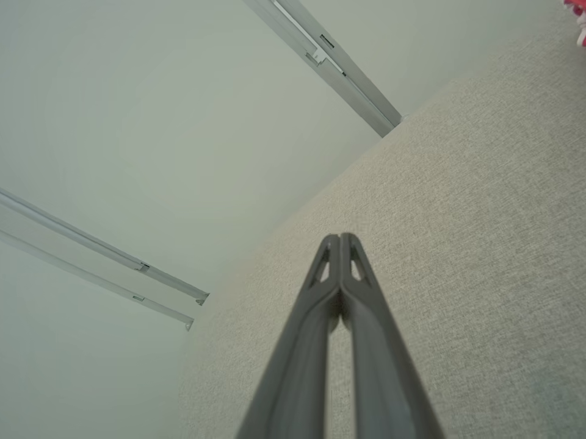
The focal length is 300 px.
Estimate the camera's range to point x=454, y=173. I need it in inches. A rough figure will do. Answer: 10 inches
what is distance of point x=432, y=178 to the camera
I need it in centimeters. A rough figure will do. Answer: 26 centimeters
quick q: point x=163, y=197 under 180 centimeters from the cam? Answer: yes
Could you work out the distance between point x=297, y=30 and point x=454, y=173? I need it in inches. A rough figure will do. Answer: 21 inches
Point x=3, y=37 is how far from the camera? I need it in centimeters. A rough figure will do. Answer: 72 centimeters
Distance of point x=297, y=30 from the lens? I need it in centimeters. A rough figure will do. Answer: 62 centimeters
